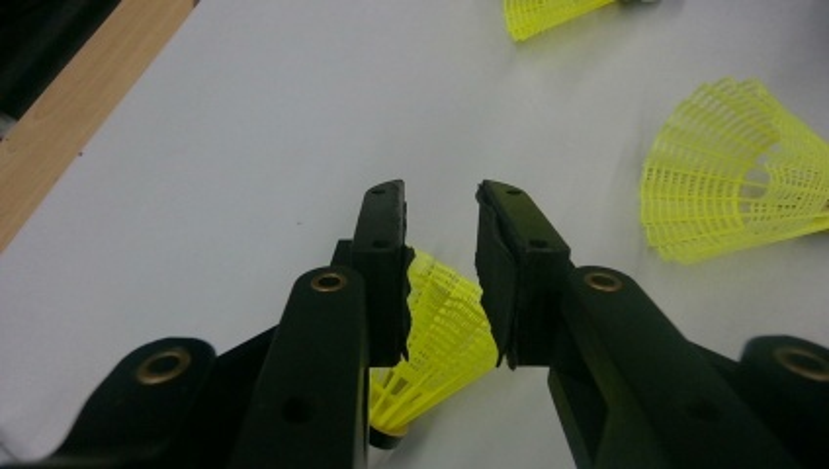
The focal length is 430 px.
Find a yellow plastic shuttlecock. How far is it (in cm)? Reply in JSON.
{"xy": [736, 176], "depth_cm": 16.6}
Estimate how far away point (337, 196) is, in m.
0.209
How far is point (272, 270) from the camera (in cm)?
20.2
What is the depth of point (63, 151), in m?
0.273
